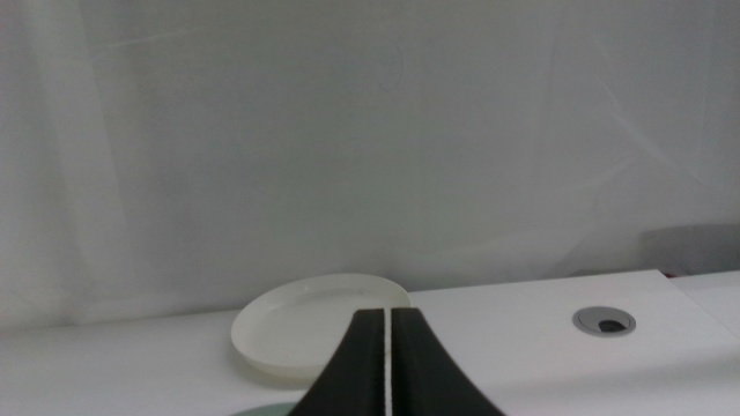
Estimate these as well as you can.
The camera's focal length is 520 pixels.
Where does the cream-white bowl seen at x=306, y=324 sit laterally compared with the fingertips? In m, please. Left: 0.072 m.
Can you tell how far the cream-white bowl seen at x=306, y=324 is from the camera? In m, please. ~0.552 m.
